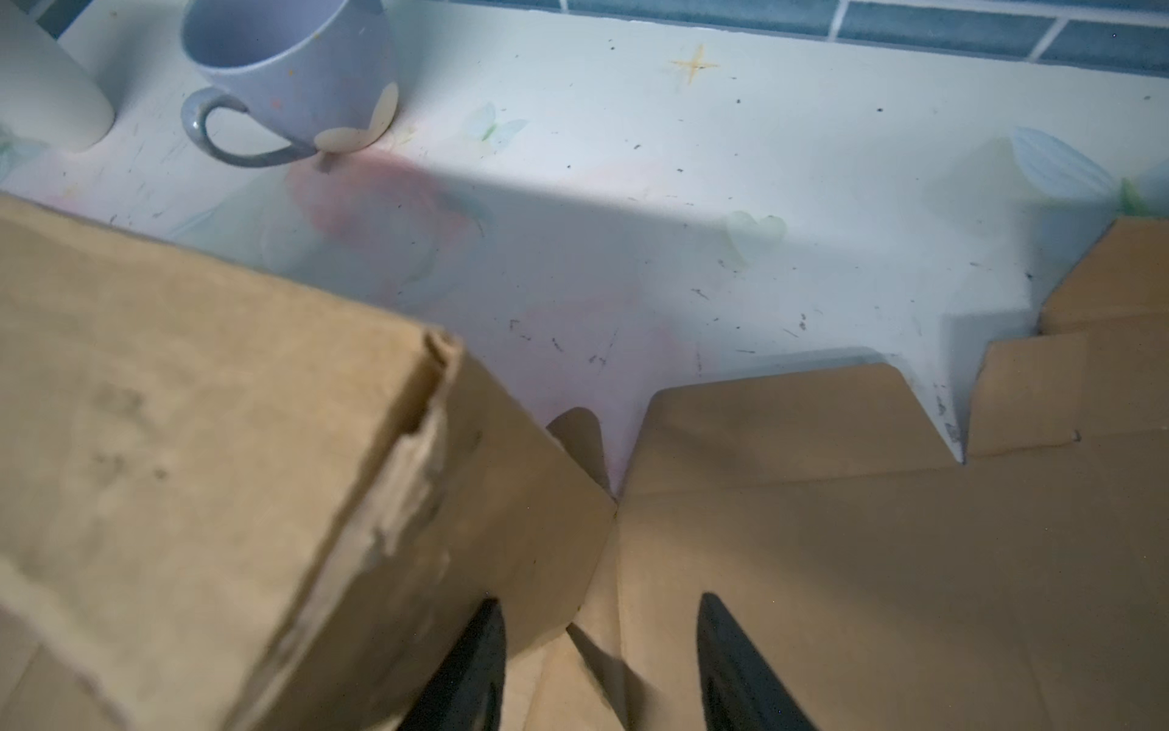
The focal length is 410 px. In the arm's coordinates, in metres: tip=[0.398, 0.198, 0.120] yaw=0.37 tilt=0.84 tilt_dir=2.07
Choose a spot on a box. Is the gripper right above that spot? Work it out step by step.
Box: pixel (277, 480)
Spot straight below the gripper: (623, 585)
Gap right in the picture: about -0.033 m
Gap up in the picture: about 0.021 m
Picture right, in the arm's axes = (cos(yaw), sin(yaw)) = (cos(0.37), sin(0.37)) = (0.932, 0.362)
Picture up, in the arm's axes = (-sin(yaw), cos(yaw)) = (-0.362, 0.932)
Move = gap right * picture right + gap up * picture up = -0.033 * (0.932, 0.362) + 0.021 * (-0.362, 0.932) = (-0.038, 0.008) m
Target = tip + move = (0.398, 0.198) + (-0.038, 0.008) = (0.360, 0.206) m
Length of the move = sqrt((-0.038)^2 + 0.008^2) = 0.039 m
Lined up (within 0.02 m)? 0.039 >= 0.02, so no
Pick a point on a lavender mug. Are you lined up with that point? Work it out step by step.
Lavender mug: pixel (298, 64)
Spot straight below the gripper: (623, 585)
Gap right in the picture: about -0.170 m
Gap up in the picture: about 0.255 m
Picture right, in the arm's axes = (cos(yaw), sin(yaw)) = (cos(0.37), sin(0.37)) = (0.932, 0.362)
Picture up, in the arm's axes = (-sin(yaw), cos(yaw)) = (-0.362, 0.932)
Move = gap right * picture right + gap up * picture up = -0.170 * (0.932, 0.362) + 0.255 * (-0.362, 0.932) = (-0.251, 0.176) m
Target = tip + move = (0.398, 0.198) + (-0.251, 0.176) = (0.147, 0.374) m
Length of the move = sqrt((-0.251)^2 + 0.176^2) = 0.307 m
Lined up (within 0.02 m)? 0.307 >= 0.02, so no
